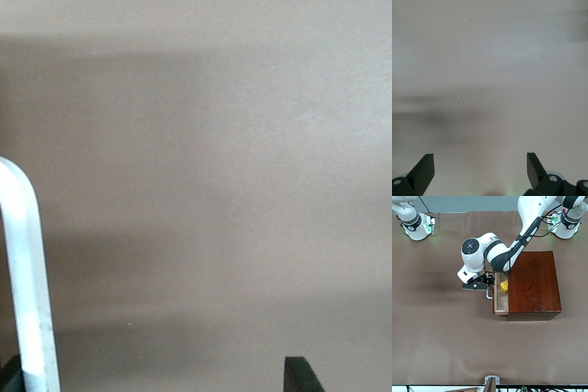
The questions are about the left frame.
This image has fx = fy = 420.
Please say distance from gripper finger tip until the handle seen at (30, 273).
0.070 metres
